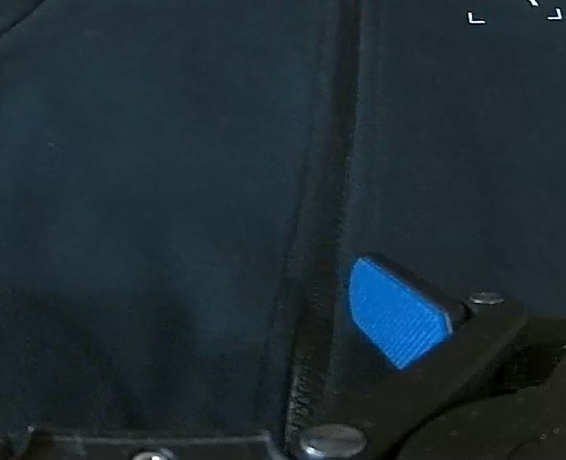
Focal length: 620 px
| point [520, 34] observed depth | 25 cm |
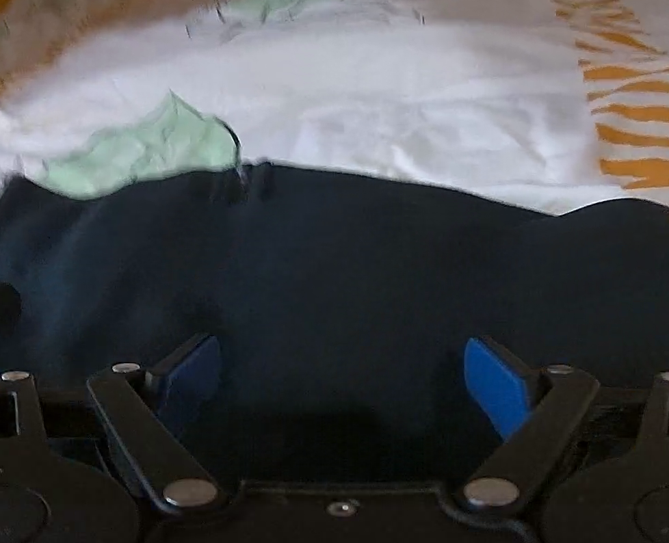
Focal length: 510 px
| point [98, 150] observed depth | 45 cm |
